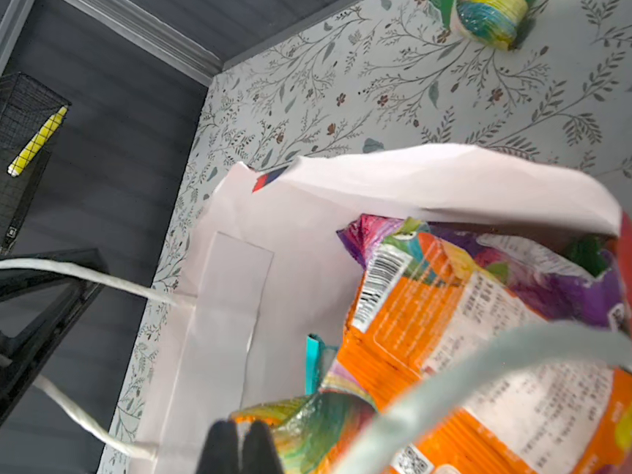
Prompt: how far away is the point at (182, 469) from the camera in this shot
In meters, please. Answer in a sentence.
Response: The point at (182, 469) appears at a camera distance of 0.226 metres.

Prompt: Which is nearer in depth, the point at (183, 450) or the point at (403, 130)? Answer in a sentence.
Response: Of the point at (183, 450) and the point at (403, 130), the lower depth value goes to the point at (183, 450).

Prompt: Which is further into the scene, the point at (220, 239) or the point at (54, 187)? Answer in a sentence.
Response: For the point at (220, 239) versus the point at (54, 187), the deeper object is the point at (54, 187).

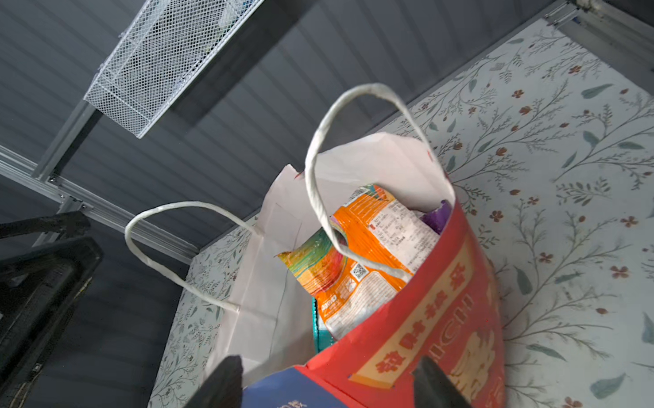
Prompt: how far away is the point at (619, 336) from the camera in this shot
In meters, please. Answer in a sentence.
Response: The point at (619, 336) appears at a camera distance of 0.278 metres.

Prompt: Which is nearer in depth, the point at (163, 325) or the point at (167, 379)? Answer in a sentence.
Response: Of the point at (163, 325) and the point at (167, 379), the lower depth value goes to the point at (167, 379).

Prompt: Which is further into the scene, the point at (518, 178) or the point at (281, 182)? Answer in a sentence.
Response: For the point at (518, 178) versus the point at (281, 182), the deeper object is the point at (518, 178).

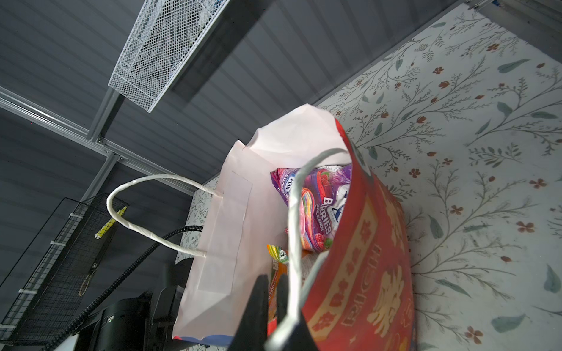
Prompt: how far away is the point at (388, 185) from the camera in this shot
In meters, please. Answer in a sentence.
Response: The point at (388, 185) appears at a camera distance of 0.379 metres.

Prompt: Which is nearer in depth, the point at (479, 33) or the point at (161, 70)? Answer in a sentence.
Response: Of the point at (479, 33) and the point at (161, 70), the lower depth value goes to the point at (479, 33).

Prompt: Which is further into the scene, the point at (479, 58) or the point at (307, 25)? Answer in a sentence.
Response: For the point at (479, 58) versus the point at (307, 25), the deeper object is the point at (307, 25).

